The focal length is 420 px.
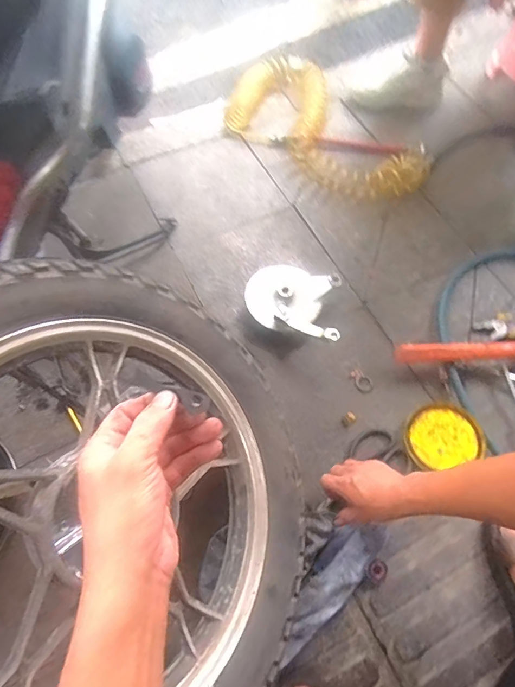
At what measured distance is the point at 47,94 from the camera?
0.497 m

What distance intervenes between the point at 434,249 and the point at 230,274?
45.4 cm

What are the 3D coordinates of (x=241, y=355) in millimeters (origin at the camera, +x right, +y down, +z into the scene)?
(-23, 18, 604)

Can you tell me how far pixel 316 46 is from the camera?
1.178m

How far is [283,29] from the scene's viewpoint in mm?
1252

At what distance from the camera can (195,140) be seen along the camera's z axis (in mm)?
1055

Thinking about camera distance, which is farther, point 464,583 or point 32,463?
point 32,463

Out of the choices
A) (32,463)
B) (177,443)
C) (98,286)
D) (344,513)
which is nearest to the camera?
(177,443)

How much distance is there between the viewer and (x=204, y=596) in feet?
2.002

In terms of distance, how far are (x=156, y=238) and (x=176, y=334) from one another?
43.7cm

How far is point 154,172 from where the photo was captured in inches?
39.67

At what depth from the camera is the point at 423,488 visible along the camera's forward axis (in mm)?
505

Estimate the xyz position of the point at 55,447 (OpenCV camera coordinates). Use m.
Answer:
(-0.371, 0.190, 0.771)

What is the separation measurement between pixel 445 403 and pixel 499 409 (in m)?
0.103

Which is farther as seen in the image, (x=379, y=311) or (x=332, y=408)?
(x=379, y=311)

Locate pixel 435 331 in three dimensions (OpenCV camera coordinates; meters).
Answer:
(0.349, -0.024, 0.825)

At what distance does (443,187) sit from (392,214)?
21.2 cm

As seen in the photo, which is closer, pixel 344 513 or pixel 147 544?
pixel 147 544

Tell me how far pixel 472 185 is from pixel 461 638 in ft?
3.215

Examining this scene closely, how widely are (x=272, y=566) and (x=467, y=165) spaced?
1.048 meters

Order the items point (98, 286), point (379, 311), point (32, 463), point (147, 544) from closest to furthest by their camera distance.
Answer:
point (147, 544) < point (98, 286) < point (32, 463) < point (379, 311)

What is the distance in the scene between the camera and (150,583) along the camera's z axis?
0.251 meters

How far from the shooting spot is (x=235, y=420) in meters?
0.596
